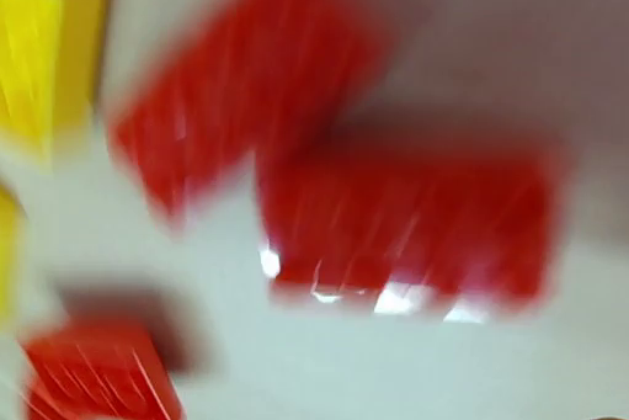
### If you crop this photo from the top edge downward, is the red lego located at (252, 81) the last of the two to be cut away, compared with the small red studded plastic brick located at (362, 219)?
No.

### If you removed whichever of the small red studded plastic brick located at (362, 219) or the red lego located at (252, 81) is further left in the image, which would remain?
The small red studded plastic brick.

### To avoid crossing, the arm entering from the image's left edge should take which object, the red lego located at (252, 81) or the small red studded plastic brick located at (362, 219)?
The red lego.

